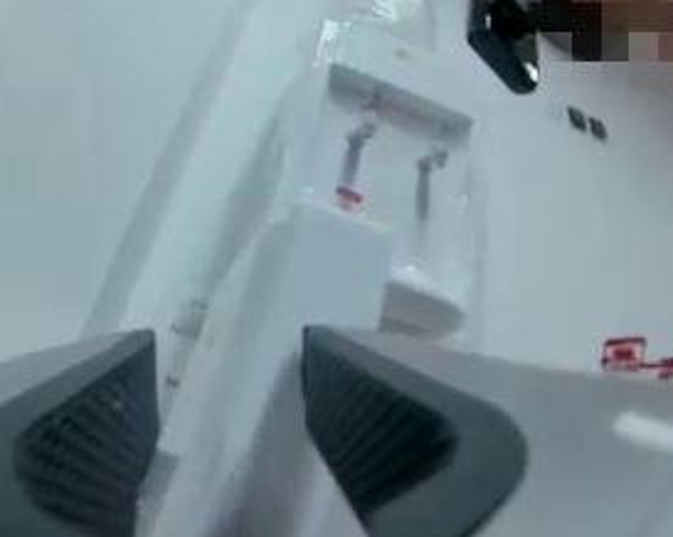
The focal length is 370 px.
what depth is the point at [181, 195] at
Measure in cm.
69.7
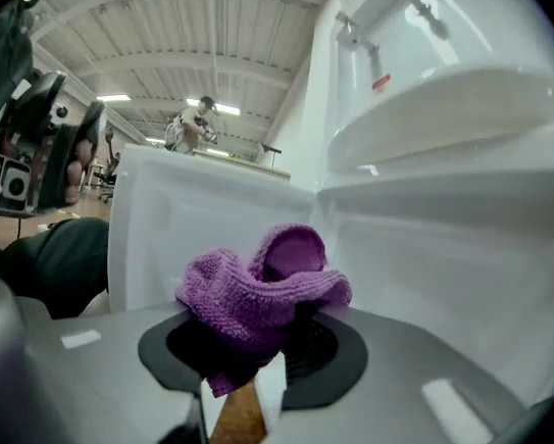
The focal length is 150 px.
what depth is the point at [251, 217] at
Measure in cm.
22.6
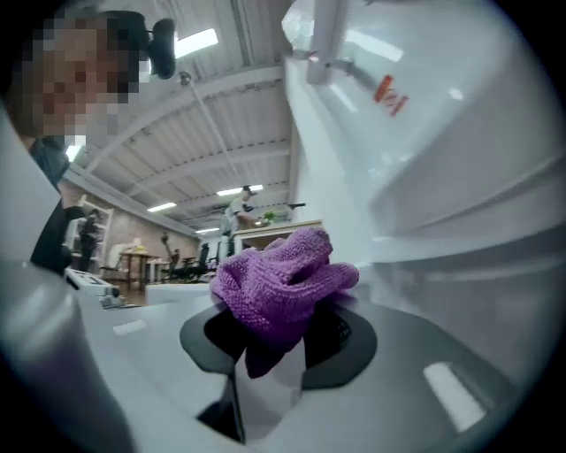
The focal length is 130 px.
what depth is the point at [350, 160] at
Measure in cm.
14.6
